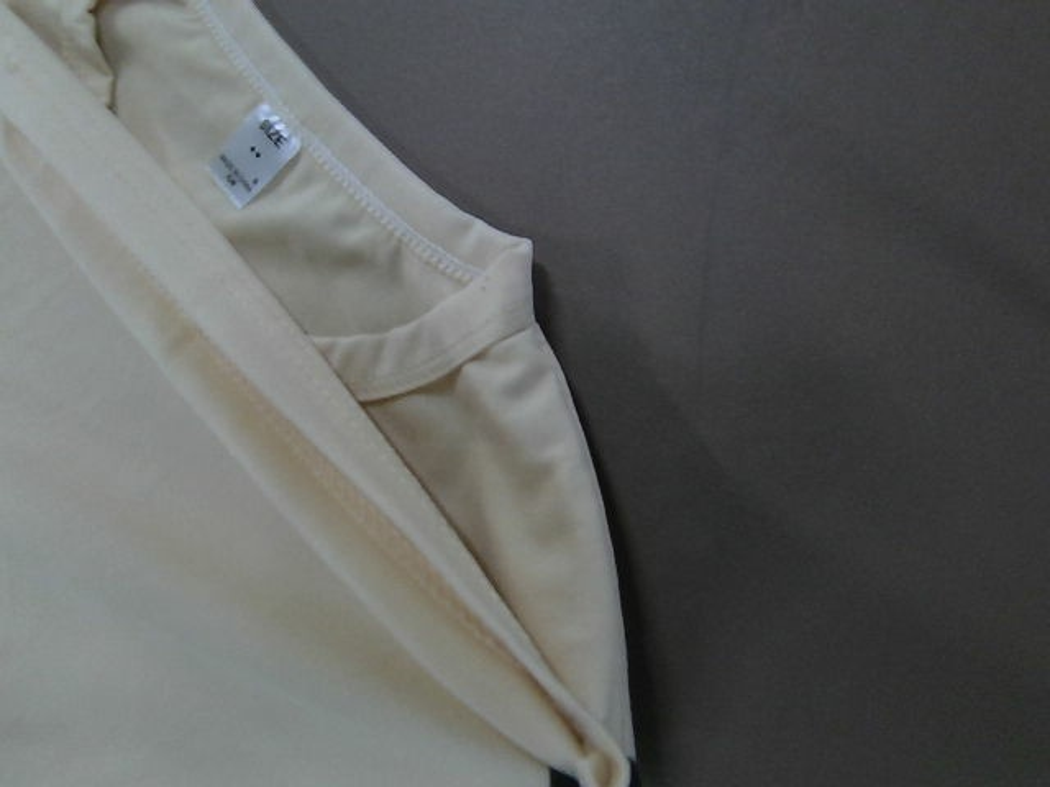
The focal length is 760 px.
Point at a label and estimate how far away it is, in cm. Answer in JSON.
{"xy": [256, 151], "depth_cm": 21.7}
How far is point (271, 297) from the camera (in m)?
0.211
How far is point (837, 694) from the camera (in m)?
0.168
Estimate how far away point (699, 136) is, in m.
0.181
